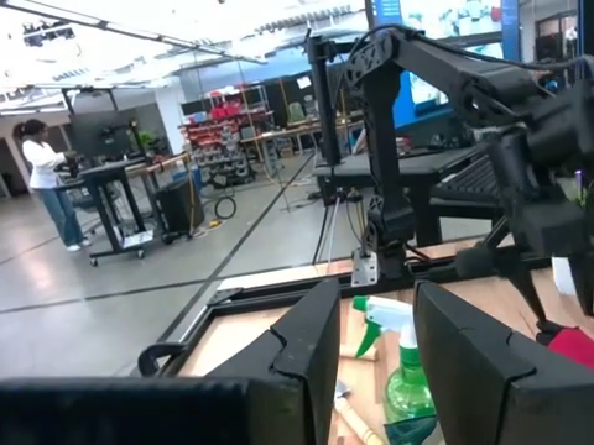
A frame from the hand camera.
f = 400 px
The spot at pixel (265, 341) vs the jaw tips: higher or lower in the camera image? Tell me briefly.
In the camera image, the spot at pixel (265, 341) appears lower than the jaw tips.
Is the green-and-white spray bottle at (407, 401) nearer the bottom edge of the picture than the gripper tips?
Yes.
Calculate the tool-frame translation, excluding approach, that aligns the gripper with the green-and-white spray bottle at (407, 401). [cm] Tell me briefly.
Move 5.8 centimeters right and 25.9 centimeters down.
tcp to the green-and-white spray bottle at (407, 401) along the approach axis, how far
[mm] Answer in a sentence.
The remaining forward travel before the fingers are even with the green-and-white spray bottle at (407, 401) is 233 millimeters.
